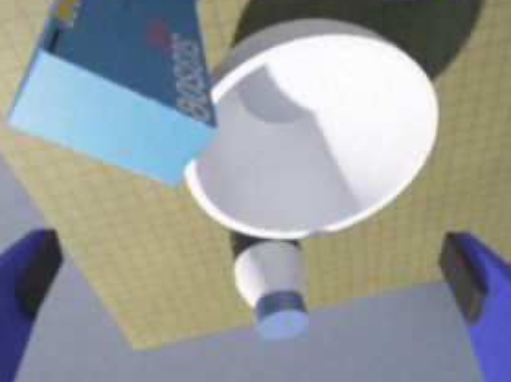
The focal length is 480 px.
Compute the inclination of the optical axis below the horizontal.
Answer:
44°
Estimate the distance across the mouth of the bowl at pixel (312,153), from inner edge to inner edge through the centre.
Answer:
12 centimeters
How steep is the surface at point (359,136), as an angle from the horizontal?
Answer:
60°
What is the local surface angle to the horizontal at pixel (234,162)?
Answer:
61°
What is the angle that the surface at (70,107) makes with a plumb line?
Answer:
90°
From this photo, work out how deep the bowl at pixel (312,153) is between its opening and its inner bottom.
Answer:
6 centimeters
